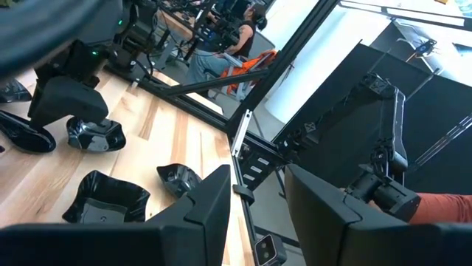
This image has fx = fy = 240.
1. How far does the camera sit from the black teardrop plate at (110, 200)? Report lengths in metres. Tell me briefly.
Roughly 0.329 meters from the viewpoint.
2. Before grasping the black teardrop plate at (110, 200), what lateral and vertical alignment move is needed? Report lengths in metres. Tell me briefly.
Roughly 0.187 meters to the left and 0.142 meters down.
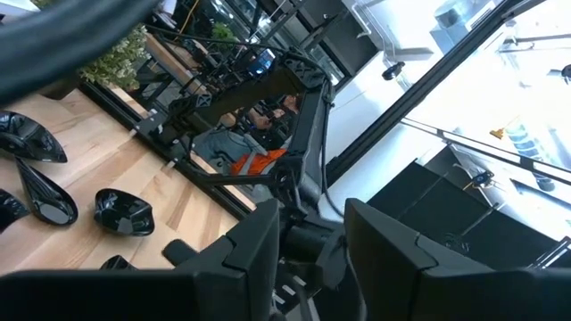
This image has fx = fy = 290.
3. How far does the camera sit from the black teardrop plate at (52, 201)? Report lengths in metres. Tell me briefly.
Roughly 0.342 meters from the viewpoint.
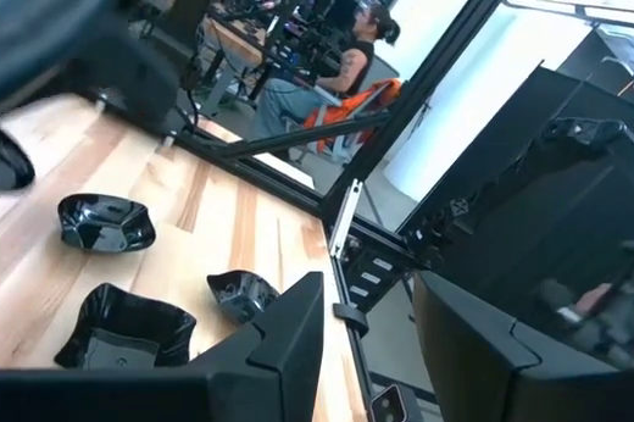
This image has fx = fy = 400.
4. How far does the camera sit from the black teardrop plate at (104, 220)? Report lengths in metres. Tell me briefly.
Roughly 0.390 meters from the viewpoint.
